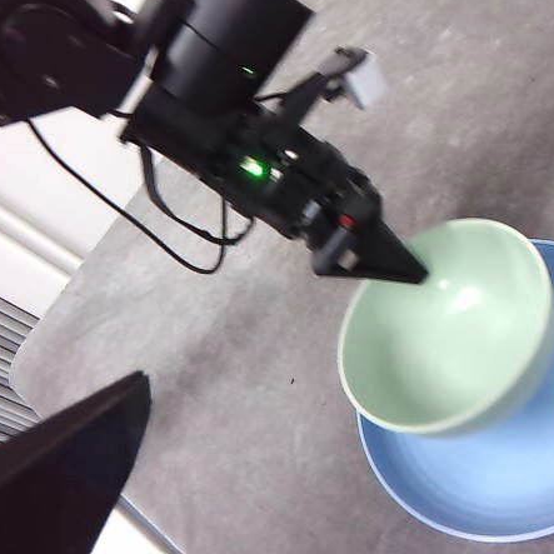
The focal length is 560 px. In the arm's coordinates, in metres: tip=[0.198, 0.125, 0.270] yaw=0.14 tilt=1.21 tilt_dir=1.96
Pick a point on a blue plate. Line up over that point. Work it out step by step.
Blue plate: pixel (509, 482)
Going straight down, the gripper lands: right of the image
Gap right in the image ≈ -0.047 m
Gap up in the image ≈ 0.071 m
Image right, in the arm's axes = (cos(yaw), sin(yaw)) = (cos(0.14), sin(0.14)) = (0.990, 0.140)
Image up, in the arm's axes = (-sin(yaw), cos(yaw)) = (-0.140, 0.990)
Move = gap right × image right + gap up × image up = -0.047 × (0.990, 0.140) + 0.071 × (-0.140, 0.990) = (-0.056, 0.064) m
New position = tip + move = (0.198, 0.125) + (-0.056, 0.064) = (0.142, 0.189) m
Length of the move = √((-0.056)² + 0.064²) = 0.085 m
Lined up before the move (within 0.02 m)? 0.085 ≥ 0.02, so no
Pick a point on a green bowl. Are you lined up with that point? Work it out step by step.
Green bowl: pixel (442, 354)
Going straight down, the gripper lands: right of the image
Gap right in the image ≈ -0.065 m
Gap up in the image ≈ 0.147 m
Image right, in the arm's axes = (cos(yaw), sin(yaw)) = (cos(0.14), sin(0.14)) = (0.990, 0.140)
Image up, in the arm's axes = (-sin(yaw), cos(yaw)) = (-0.140, 0.990)
Move = gap right × image right + gap up × image up = -0.065 × (0.990, 0.140) + 0.147 × (-0.140, 0.990) = (-0.085, 0.136) m
New position = tip + move = (0.198, 0.125) + (-0.085, 0.136) = (0.113, 0.261) m
Length of the move = √((-0.085)² + 0.136²) = 0.160 m
Lined up (within 0.02 m)? 0.160 ≥ 0.02, so no
